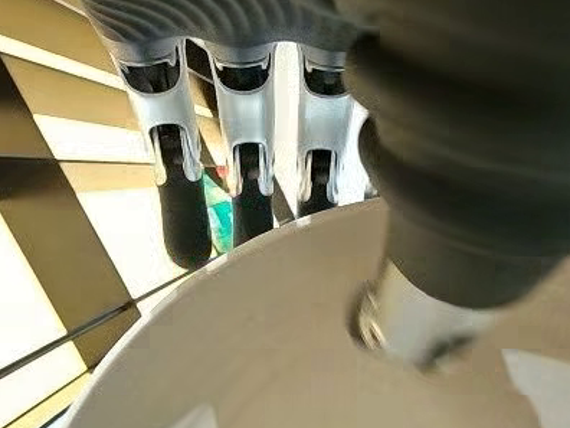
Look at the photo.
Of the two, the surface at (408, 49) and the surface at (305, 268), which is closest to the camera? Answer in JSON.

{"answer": "surface at (408, 49)"}

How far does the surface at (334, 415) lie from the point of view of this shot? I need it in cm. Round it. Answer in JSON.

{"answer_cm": 13}

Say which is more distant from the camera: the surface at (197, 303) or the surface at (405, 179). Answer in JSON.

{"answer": "surface at (197, 303)"}

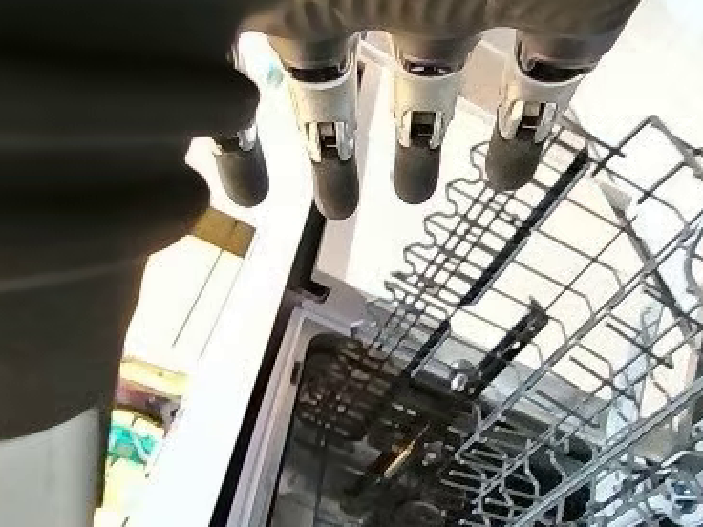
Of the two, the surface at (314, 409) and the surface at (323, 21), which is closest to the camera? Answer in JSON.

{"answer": "surface at (323, 21)"}

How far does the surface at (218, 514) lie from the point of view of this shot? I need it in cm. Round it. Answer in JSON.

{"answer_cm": 33}

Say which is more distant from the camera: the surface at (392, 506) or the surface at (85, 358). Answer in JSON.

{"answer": "surface at (392, 506)"}

